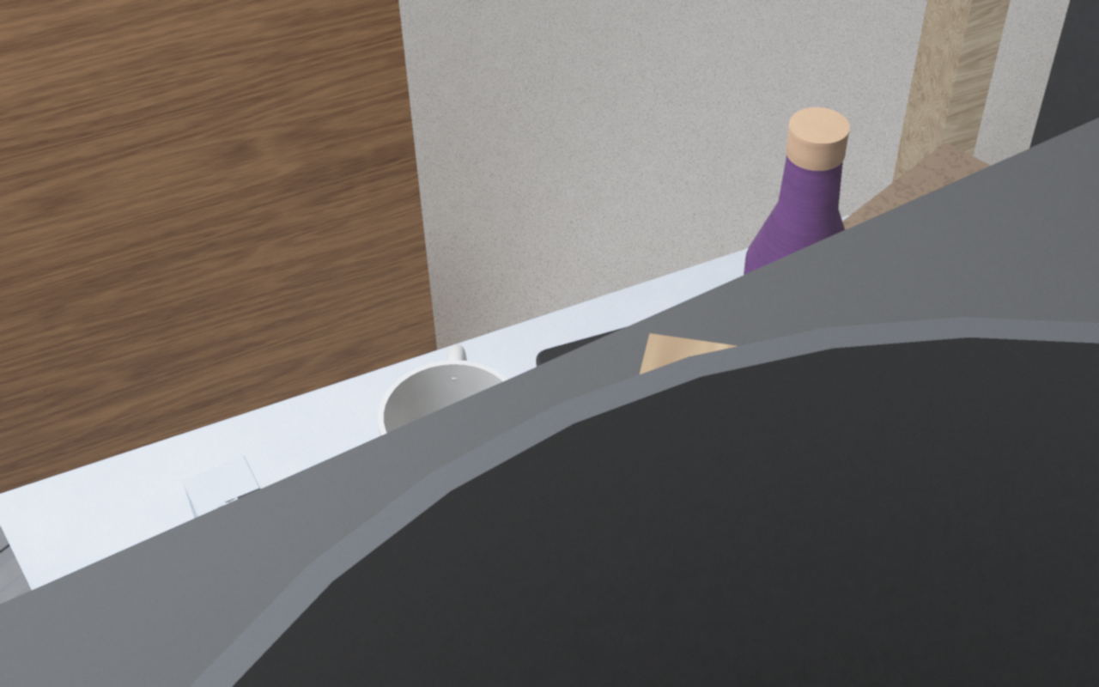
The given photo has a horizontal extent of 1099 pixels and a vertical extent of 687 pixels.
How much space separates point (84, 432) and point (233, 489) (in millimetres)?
850

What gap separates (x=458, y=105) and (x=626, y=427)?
2395mm

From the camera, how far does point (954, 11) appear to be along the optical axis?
70.41 inches

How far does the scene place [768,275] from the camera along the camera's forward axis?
294 millimetres

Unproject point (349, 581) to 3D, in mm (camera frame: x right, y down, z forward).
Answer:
(-18, 22, 130)

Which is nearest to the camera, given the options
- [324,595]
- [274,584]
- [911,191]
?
[324,595]

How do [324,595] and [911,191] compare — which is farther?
[911,191]

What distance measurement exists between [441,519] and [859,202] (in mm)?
2226

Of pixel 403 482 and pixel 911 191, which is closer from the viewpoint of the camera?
pixel 403 482

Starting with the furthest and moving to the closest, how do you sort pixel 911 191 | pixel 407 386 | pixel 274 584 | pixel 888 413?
pixel 911 191
pixel 407 386
pixel 274 584
pixel 888 413

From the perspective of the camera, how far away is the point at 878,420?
0.510 feet

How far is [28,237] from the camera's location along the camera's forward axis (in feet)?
4.550

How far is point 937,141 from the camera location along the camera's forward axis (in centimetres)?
191.1

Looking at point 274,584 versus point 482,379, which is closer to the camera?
point 274,584

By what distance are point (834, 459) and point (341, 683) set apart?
0.060 m

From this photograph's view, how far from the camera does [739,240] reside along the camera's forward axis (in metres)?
2.231

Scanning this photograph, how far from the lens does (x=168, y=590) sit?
0.242 metres

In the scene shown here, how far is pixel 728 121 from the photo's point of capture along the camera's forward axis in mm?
2447

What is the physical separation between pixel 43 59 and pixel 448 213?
1061 millimetres

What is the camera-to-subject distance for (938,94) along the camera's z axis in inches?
73.77

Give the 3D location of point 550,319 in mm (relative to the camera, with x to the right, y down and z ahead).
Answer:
(1, -16, 953)

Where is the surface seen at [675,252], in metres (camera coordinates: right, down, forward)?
(0.195, -0.142, 2.216)

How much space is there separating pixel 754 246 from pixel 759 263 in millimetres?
12
